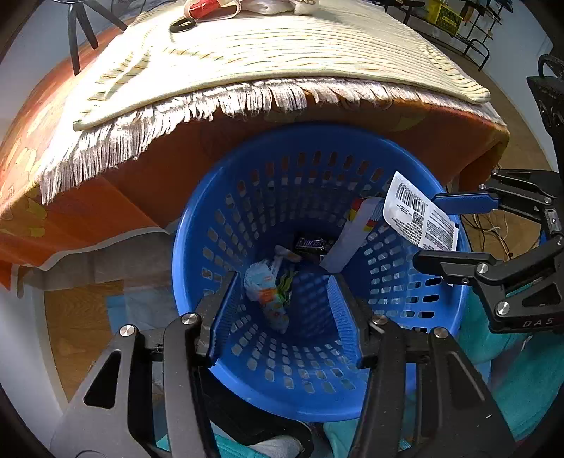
measured depth of the point at (426,290) ... 18.1 cm
distance camera to the point at (201,130) ... 12.4 cm
depth margin the point at (161,168) over the point at (414,206) ... 2.6 cm
the point at (420,210) depth value ... 12.4 cm
